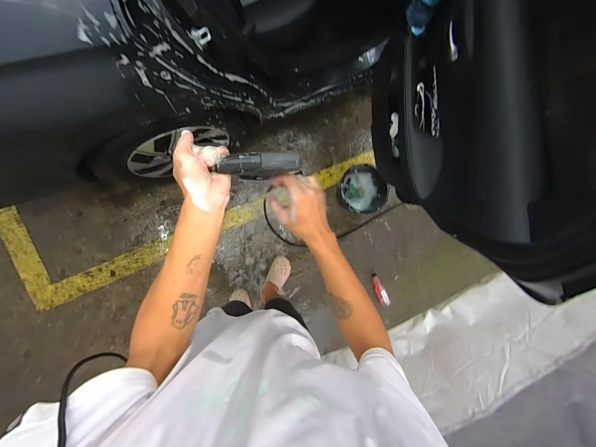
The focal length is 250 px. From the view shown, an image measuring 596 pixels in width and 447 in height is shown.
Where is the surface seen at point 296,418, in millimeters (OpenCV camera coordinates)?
(-2, 199, 260)

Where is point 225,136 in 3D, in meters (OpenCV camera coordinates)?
(-0.328, -0.392, 1.153)

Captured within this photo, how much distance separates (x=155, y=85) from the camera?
25.77 inches

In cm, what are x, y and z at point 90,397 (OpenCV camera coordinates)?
(-21.7, 18.2, 26.6)

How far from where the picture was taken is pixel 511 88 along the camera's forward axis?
52.3 cm

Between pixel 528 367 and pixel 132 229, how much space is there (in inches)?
67.37

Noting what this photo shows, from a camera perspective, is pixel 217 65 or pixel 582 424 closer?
pixel 582 424

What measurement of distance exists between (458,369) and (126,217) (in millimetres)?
1623

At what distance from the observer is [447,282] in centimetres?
155.5

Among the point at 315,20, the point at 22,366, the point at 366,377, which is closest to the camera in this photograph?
the point at 366,377

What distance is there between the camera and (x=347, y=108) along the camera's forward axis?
1.543 meters

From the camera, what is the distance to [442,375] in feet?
2.801

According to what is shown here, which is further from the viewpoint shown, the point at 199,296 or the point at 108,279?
the point at 108,279

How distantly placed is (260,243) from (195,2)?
103.0 cm

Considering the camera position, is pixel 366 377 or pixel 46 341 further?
pixel 46 341

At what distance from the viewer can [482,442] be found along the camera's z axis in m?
0.586

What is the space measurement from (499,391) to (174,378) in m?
0.846

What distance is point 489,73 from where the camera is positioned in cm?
55.4

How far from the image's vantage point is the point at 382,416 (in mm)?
297

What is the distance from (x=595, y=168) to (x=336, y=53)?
1.069m

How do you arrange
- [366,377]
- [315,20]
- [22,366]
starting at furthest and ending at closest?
[22,366] → [315,20] → [366,377]

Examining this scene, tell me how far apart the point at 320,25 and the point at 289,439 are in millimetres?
1293

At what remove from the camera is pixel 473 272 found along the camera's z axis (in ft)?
5.186
